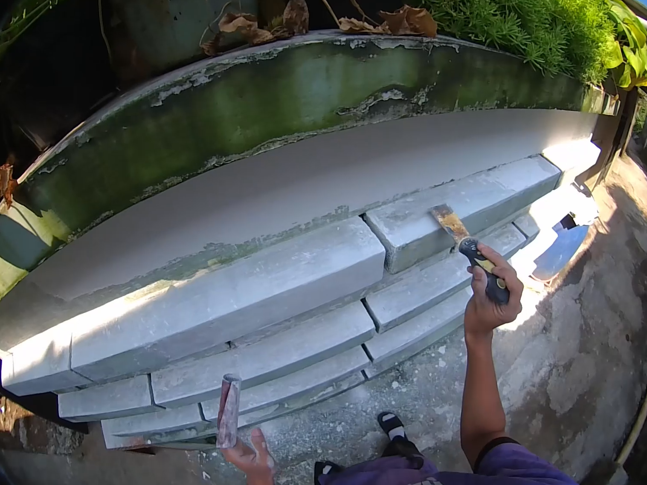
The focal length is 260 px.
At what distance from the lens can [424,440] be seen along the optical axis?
3.570 feet

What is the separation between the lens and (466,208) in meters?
0.408

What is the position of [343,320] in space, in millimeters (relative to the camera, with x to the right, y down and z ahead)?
(46, 181, 588)

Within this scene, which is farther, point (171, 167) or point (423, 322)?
point (423, 322)

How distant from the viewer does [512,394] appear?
3.703 feet

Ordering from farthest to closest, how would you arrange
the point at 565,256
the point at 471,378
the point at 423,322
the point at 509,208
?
1. the point at 565,256
2. the point at 423,322
3. the point at 509,208
4. the point at 471,378

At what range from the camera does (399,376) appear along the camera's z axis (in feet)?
4.451

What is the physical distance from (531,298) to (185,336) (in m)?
2.244

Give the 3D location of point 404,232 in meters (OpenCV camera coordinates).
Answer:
(0.122, -0.015, 0.385)

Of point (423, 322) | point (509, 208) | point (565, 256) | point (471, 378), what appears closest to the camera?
point (471, 378)

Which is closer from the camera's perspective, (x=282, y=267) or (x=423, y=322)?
(x=282, y=267)

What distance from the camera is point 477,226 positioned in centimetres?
44.1

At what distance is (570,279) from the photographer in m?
1.596

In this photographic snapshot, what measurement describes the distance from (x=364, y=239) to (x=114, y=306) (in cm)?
44.1

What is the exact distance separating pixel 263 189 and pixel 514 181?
0.510 metres

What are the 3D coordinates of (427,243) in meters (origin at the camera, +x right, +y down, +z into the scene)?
(0.166, 0.001, 0.400)

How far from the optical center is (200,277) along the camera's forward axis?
36.8 cm

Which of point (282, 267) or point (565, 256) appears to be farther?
point (565, 256)

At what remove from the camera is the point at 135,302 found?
341mm

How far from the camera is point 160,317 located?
322 millimetres

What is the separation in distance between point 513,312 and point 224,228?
1.297 ft

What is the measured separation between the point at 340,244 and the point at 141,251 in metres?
0.297

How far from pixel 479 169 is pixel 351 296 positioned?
413 mm
